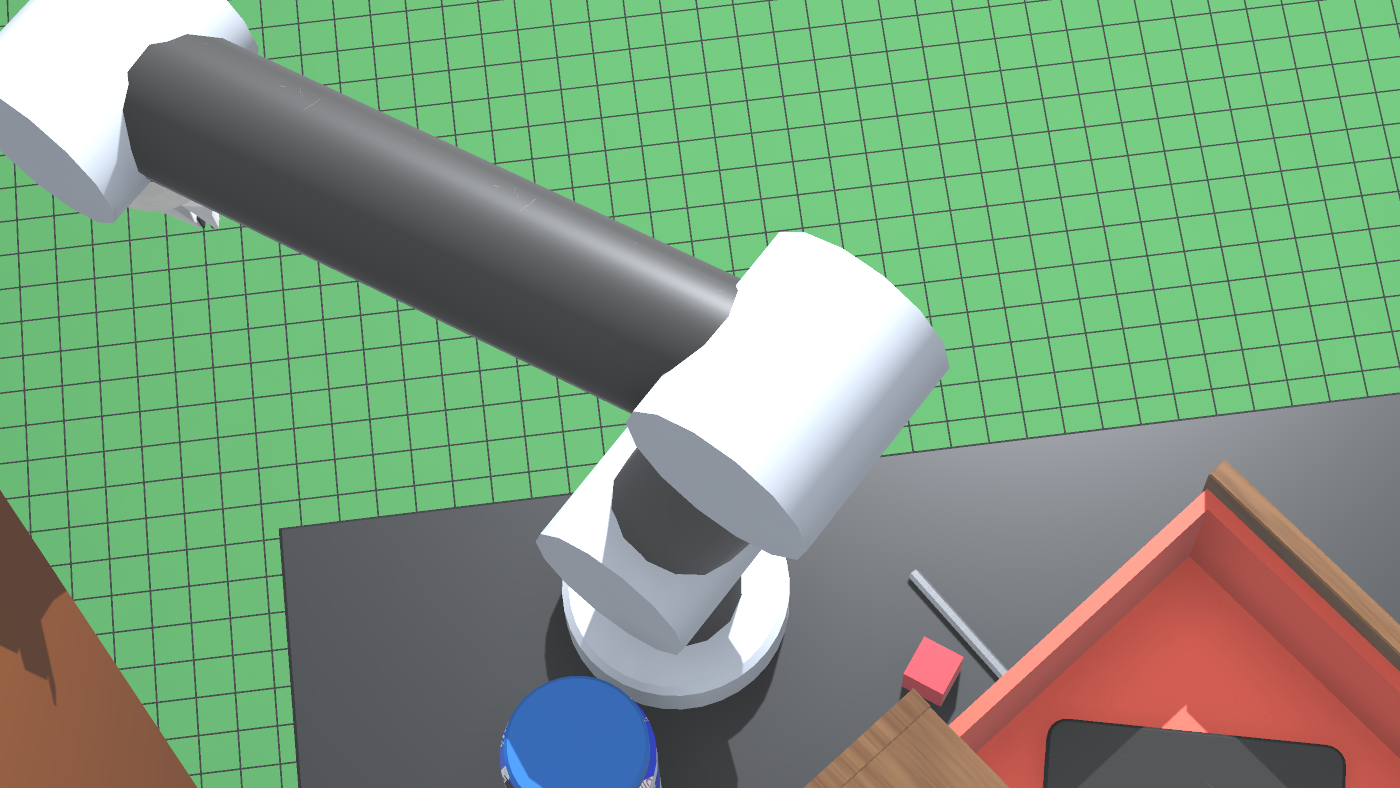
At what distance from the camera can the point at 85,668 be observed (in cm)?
192.8

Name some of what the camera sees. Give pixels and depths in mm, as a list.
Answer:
- block (932, 671): 1745 mm

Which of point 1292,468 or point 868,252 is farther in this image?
point 868,252

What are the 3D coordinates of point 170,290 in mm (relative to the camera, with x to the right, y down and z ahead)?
(-468, -92, 2751)

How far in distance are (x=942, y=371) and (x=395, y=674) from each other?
52.4 centimetres

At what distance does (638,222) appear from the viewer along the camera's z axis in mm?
2767

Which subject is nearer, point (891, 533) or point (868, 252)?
point (891, 533)

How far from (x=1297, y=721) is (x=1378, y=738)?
0.139 ft

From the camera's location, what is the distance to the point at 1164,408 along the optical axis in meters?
2.691

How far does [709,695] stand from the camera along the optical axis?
174.6 centimetres

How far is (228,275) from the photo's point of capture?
275.6cm

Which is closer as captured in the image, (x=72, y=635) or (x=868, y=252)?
(x=72, y=635)

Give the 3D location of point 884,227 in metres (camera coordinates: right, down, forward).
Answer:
(0.164, -0.148, 2.761)

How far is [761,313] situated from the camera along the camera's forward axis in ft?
4.386

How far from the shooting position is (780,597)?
5.749ft

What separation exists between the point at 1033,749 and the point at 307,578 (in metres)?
0.444

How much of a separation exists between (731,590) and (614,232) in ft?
1.234

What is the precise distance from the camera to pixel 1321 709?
163.0 cm
